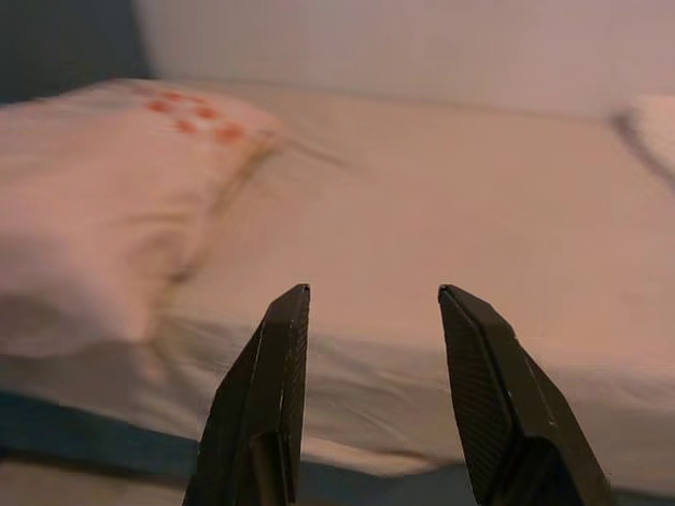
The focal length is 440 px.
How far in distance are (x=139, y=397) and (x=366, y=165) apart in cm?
51.5

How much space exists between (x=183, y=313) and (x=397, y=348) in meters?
0.22

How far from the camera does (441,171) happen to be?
788mm

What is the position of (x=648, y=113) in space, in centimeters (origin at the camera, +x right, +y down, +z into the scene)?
(68.4, -30.7, 95.3)

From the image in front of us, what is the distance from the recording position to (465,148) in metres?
0.86

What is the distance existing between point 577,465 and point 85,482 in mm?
963

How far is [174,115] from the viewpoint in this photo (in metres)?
0.56

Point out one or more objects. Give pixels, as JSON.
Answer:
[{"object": "mattress", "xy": [441, 207]}]

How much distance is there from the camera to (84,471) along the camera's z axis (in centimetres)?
80.2

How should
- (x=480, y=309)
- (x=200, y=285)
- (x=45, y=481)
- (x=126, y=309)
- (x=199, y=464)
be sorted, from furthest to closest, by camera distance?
(x=45, y=481) > (x=200, y=285) > (x=126, y=309) > (x=480, y=309) > (x=199, y=464)

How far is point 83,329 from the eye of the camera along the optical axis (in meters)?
0.38

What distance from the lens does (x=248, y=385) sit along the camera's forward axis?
0.245ft

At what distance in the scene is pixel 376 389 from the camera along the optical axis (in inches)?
17.41

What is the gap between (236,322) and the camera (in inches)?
17.49

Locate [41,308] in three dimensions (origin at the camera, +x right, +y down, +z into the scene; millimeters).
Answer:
(-257, 48, 377)

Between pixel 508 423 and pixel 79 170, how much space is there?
465mm

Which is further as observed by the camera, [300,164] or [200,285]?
[300,164]

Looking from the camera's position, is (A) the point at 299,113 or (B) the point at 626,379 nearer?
(B) the point at 626,379
